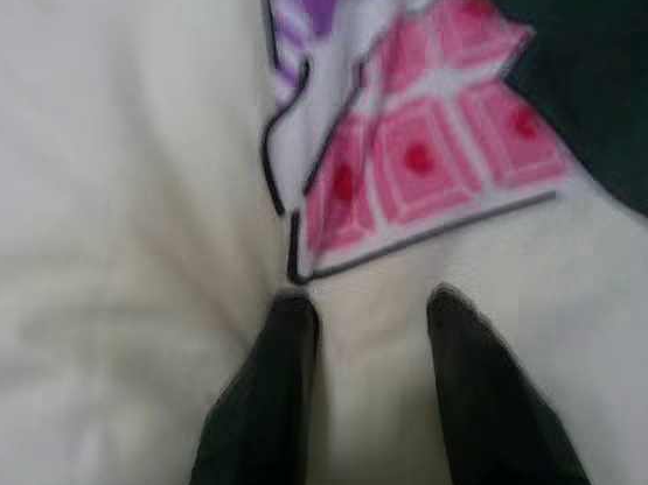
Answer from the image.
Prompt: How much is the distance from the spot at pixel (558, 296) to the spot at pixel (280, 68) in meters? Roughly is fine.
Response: Close to 0.08 m.

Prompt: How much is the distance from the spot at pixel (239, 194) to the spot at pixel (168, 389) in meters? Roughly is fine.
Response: Close to 0.04 m.

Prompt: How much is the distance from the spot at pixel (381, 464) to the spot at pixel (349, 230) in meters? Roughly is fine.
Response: Close to 0.05 m.

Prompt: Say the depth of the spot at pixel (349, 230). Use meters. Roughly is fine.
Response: It's about 0.12 m away.

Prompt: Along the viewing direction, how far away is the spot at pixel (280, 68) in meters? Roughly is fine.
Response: Roughly 0.12 m.

